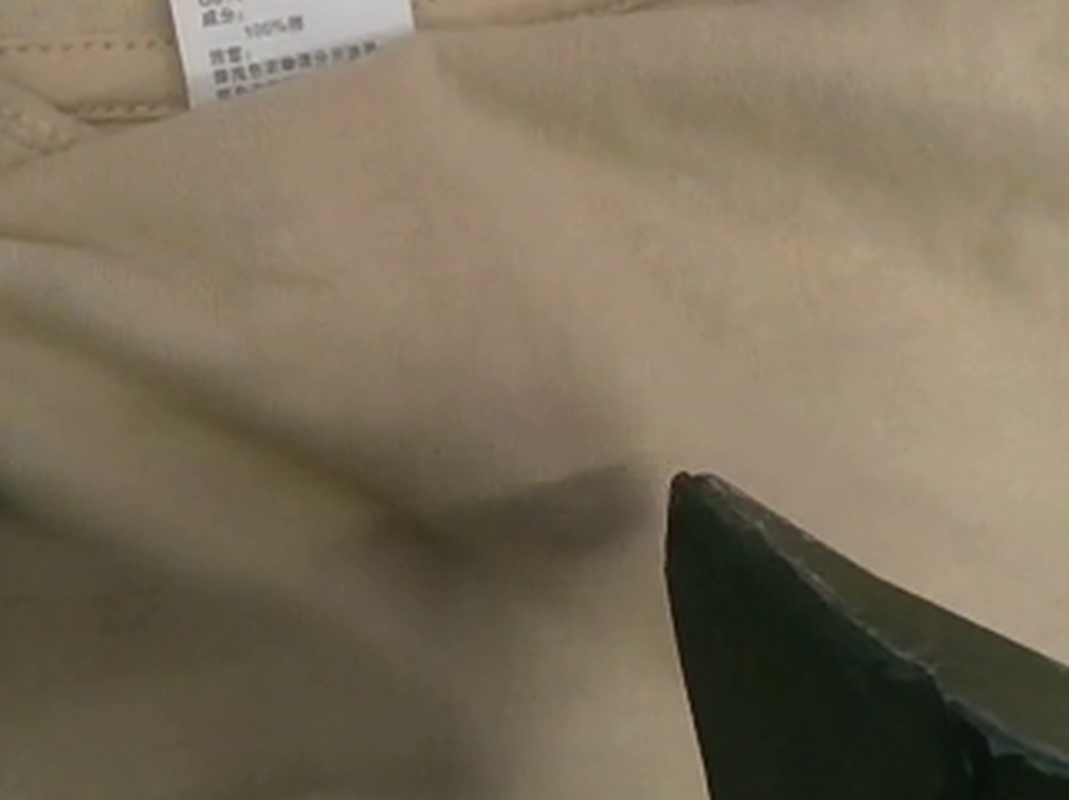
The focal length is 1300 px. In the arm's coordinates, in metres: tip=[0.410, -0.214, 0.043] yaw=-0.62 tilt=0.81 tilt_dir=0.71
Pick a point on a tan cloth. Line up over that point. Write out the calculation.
Tan cloth: pixel (874, 167)
Where the gripper would land: (297, 485)
Gap right in the image ≈ 0.078 m
Gap up in the image ≈ 0.039 m
Image right, in the arm's axes = (cos(yaw), sin(yaw)) = (cos(-0.62), sin(-0.62)) = (0.814, -0.581)
Image up, in the arm's axes = (-sin(yaw), cos(yaw)) = (0.581, 0.814)
Move = gap right * image right + gap up * image up = 0.078 * (0.814, -0.581) + 0.039 * (0.581, 0.814) = (0.086, -0.014) m
Goal = tip + move = (0.410, -0.214) + (0.086, -0.014) = (0.496, -0.228) m
Length of the move = sqrt(0.086^2 + (-0.014)^2) = 0.087 m
Lined up already (within 0.02 m)? 0.087 >= 0.02, so no
